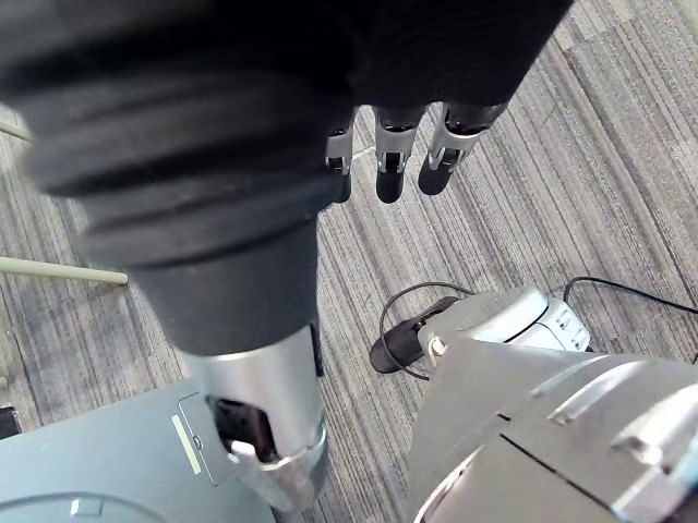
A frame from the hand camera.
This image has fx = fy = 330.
Is the camera closer to the striped floor @ (567, 163) than to the surface at (283, 73)? Yes or no?
No.
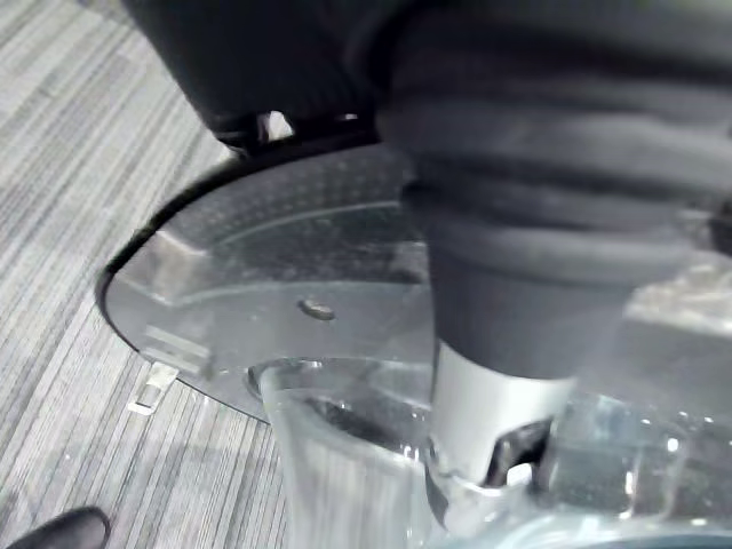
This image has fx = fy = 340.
Is the camera closer to the surface at (239, 455) than to the surface at (379, 192)? Yes or no?
No.
